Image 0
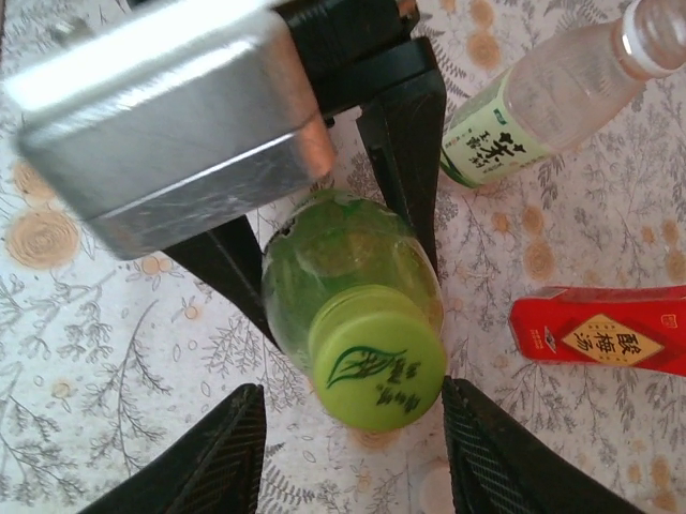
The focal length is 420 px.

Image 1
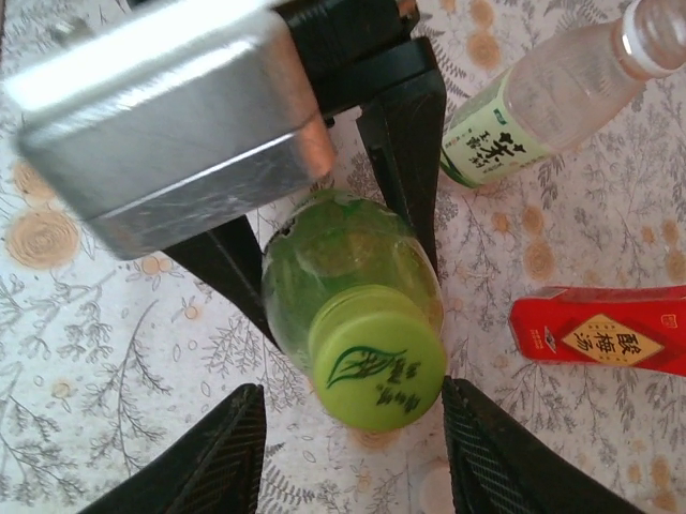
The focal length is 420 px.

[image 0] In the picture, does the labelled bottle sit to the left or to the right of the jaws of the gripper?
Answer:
right
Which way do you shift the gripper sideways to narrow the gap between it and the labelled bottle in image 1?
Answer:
right
